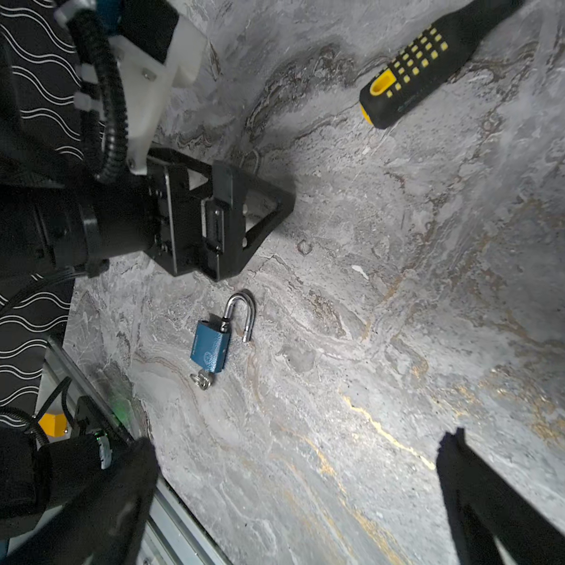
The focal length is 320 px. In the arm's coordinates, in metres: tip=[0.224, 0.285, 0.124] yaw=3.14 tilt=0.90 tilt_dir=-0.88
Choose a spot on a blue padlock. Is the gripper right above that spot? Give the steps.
Blue padlock: at (214, 336)
Spot straight below the gripper: (417, 396)
Offset right in the picture: about -0.169 m
Offset up in the picture: about 0.033 m
Picture right, in the arm's axes = (cos(yaw), sin(yaw)) = (cos(3.14), sin(3.14)) = (-1.000, 0.002)
Picture up, in the arm's axes = (-sin(yaw), cos(yaw)) = (-0.002, -1.000)
Move = offset right * picture right + offset up * picture up = -0.169 * (-1.000, 0.002) + 0.033 * (-0.002, -1.000) = (0.169, -0.033) m
New position = tip + move = (0.224, 0.285) + (0.169, -0.033) = (0.393, 0.252) m
Distance to move = sqrt(0.169^2 + (-0.033)^2) = 0.172 m
Lined up (within 0.02 m)? 0.172 >= 0.02, so no
